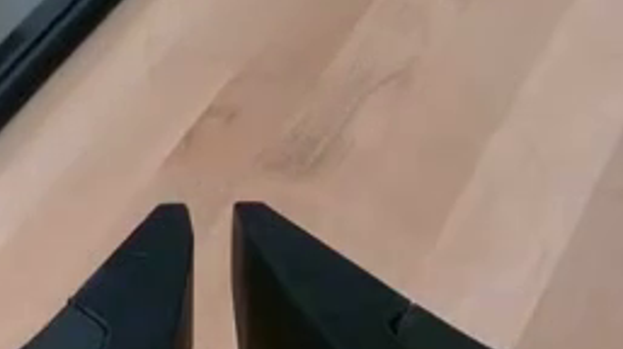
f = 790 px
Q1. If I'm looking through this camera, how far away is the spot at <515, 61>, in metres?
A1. I'd estimate 0.412 metres.

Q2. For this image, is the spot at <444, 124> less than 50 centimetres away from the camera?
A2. yes

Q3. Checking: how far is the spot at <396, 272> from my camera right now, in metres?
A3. About 0.353 metres.

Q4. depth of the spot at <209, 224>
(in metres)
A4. 0.383 metres from the camera.

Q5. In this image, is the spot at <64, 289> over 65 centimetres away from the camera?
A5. no

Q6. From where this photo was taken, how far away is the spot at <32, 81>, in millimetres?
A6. 461 millimetres or so.

